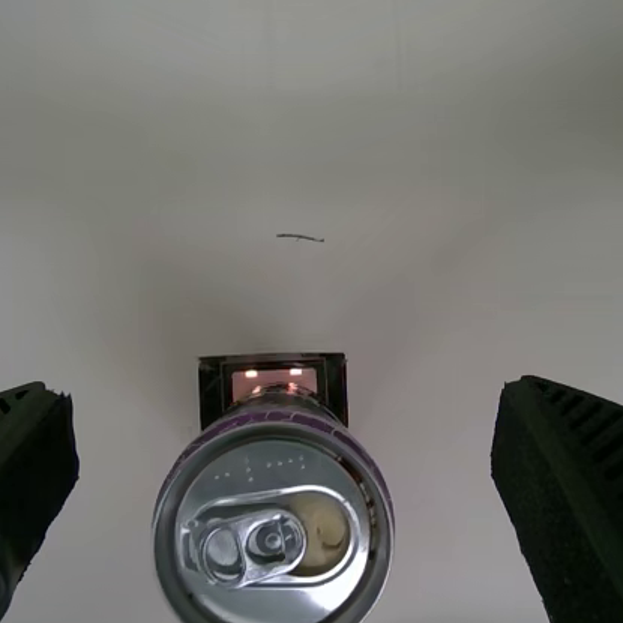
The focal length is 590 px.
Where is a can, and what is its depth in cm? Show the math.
Location: (275, 512)
Endpoints: (181, 619), (364, 451)
Apparent size = sqrt((364 - 181)^2 + (619 - 451)^2) = 248 px
Real size ≈ 5.7 cm
Depth = focal length * real size / apparent size = 590 * 5.7 / 248 = 13.6 cm
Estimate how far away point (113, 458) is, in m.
0.276
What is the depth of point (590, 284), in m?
0.294
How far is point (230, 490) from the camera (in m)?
0.133
